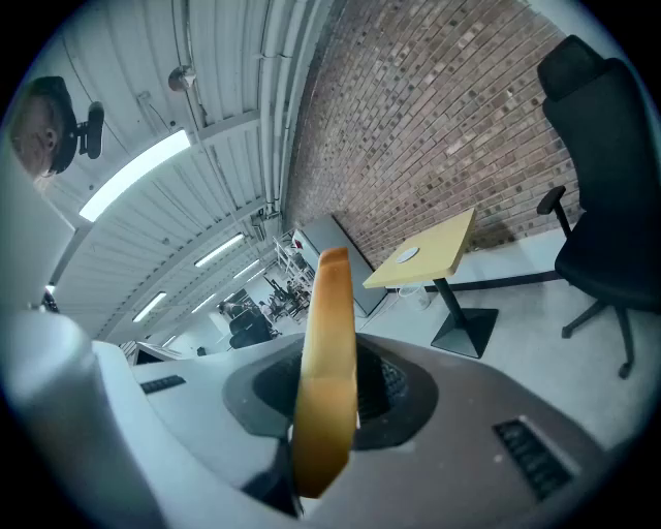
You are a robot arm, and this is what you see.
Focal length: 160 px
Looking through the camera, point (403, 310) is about 1.72m away.
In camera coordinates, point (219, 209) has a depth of 2.60m.
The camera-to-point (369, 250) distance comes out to 2.18m.
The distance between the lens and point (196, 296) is 4.67m.
